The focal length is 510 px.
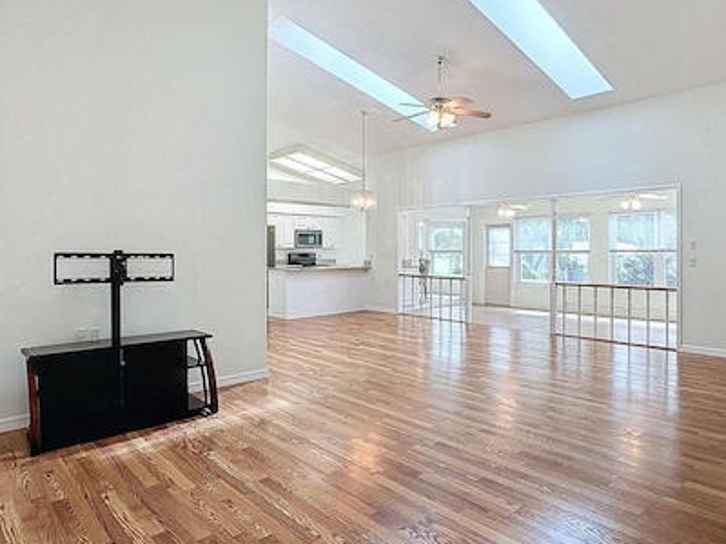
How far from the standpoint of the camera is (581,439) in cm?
324

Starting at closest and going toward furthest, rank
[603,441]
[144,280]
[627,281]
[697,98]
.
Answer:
[603,441]
[144,280]
[697,98]
[627,281]

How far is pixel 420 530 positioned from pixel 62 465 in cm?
216

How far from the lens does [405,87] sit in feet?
22.6

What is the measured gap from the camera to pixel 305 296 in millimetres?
9538

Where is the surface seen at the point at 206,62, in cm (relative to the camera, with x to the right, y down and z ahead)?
(-133, -181, 437)

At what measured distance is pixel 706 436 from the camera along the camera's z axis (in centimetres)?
325

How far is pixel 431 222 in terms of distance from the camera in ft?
33.6

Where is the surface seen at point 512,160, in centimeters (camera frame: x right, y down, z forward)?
(238, -177, 774)

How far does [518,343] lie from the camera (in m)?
6.70

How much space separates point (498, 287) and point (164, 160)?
8.96 meters

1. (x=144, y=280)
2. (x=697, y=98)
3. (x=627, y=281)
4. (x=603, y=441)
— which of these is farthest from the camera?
(x=627, y=281)

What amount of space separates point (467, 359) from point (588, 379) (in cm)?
137

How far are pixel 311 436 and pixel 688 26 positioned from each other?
5023mm

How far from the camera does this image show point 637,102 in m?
6.19

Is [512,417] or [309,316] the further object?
[309,316]

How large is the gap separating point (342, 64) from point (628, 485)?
20.5ft

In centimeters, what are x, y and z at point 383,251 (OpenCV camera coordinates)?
(46, -44, 1001)

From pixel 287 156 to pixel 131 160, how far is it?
7014 mm

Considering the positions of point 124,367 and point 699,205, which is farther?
point 699,205

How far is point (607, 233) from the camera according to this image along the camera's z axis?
9.31 metres

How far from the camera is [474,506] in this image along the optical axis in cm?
244

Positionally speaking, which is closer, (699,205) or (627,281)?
(699,205)
